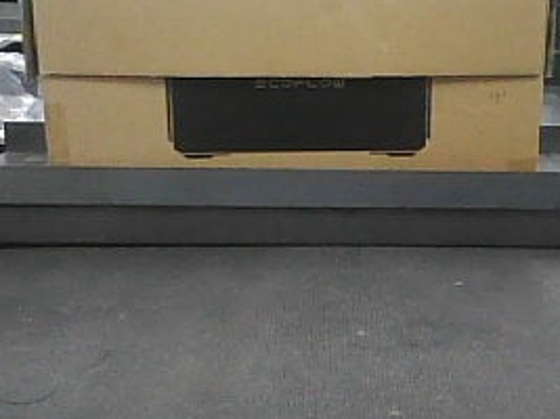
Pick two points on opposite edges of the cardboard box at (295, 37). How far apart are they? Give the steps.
Real size ≈ 45.0 cm
Edge pixels: (37, 34), (545, 40)
Size in the image = sqrt((545 - 37)^2 + (40 - 34)^2) = 508 px
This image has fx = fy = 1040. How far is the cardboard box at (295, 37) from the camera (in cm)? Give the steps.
Distance = focal length * real size / size in the image = 1040 * 45.0 / 508 = 92.1 cm
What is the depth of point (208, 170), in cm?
93.2
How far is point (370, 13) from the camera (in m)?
0.919
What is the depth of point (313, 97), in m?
0.947
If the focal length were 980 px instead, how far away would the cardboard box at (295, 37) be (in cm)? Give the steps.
Distance = focal length * real size / size in the image = 980 * 45.0 / 508 = 86.8 cm
